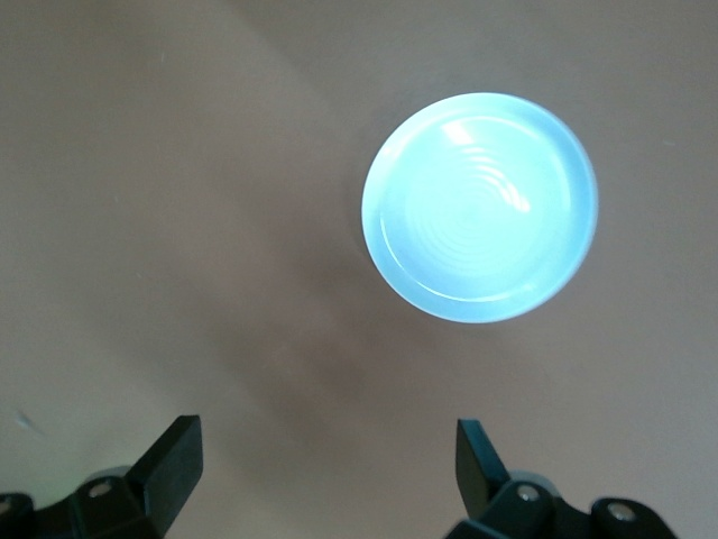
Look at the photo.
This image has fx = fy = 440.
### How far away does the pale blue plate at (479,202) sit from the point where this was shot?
365 mm

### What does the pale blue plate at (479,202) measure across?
187 mm

